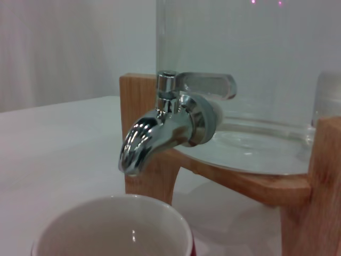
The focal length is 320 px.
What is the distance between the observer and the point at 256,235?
0.311 metres

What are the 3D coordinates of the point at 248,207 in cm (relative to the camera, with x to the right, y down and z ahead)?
(8.2, 8.5, 35.3)

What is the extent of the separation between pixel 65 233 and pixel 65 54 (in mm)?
810

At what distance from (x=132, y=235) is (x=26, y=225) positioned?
0.512ft

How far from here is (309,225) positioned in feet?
0.650

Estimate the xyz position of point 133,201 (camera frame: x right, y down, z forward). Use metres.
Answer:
(-0.026, 0.045, 0.202)

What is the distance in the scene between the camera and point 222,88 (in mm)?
150

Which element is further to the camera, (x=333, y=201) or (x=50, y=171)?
(x=50, y=171)

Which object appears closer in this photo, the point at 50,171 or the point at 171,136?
the point at 171,136

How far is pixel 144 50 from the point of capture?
0.622 m

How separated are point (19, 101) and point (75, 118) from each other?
35.53 inches

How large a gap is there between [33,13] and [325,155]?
103.9cm

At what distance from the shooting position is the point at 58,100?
40.35 inches

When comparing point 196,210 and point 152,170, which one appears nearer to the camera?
point 152,170

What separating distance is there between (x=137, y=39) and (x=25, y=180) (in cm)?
35.5

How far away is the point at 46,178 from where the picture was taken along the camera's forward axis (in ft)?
1.282

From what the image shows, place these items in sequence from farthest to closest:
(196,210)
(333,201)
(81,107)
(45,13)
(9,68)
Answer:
(9,68)
(45,13)
(81,107)
(196,210)
(333,201)

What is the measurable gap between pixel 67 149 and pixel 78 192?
11.6 centimetres

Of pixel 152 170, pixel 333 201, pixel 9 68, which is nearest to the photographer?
pixel 333 201

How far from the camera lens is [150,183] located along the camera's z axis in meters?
0.300

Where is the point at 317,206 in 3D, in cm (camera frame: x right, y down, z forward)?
(8.3, 4.5, 19.0)

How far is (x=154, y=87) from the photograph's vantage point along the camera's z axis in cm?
27.1

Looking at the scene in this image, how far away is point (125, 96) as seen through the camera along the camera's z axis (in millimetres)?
278
